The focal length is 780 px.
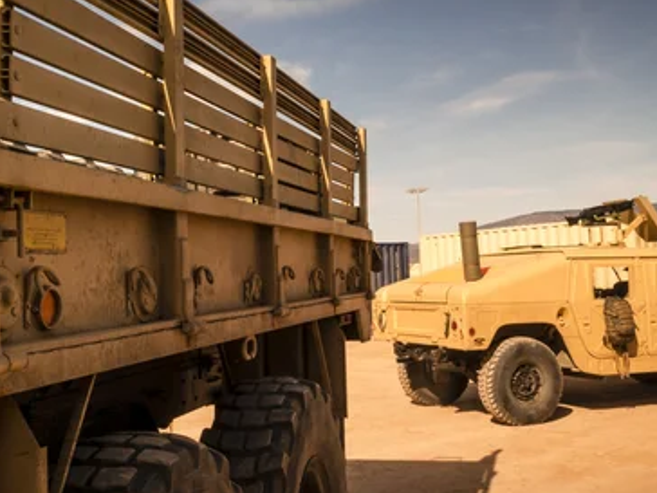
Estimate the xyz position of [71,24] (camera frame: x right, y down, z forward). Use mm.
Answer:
(-717, -619, 2144)

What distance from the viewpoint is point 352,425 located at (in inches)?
388

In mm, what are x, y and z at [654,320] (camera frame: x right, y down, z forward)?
(4213, 952, 10327)

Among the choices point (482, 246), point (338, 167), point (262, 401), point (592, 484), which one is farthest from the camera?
point (482, 246)

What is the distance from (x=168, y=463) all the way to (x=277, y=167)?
1712 millimetres

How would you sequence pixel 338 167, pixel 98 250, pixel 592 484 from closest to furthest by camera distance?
pixel 98 250
pixel 338 167
pixel 592 484

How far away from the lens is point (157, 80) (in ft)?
8.58

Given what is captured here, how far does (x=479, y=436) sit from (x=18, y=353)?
7884 mm

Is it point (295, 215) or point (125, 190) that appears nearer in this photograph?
point (125, 190)

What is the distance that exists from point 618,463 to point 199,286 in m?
6.11

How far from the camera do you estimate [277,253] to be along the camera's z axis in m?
3.59

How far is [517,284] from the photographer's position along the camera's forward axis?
986 cm

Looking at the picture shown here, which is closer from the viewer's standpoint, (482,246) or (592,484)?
(592,484)

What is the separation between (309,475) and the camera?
3824mm

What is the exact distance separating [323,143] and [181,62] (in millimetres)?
1958

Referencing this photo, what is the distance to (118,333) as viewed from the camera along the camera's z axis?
2235mm

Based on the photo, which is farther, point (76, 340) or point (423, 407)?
point (423, 407)

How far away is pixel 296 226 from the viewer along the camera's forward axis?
387 centimetres

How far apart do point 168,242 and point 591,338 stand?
27.7ft

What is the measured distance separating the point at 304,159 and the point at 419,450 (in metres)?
5.04

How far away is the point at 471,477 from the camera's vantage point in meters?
7.31

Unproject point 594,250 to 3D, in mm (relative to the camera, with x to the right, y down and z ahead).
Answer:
(3453, 42, 10304)

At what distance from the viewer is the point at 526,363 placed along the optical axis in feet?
31.9
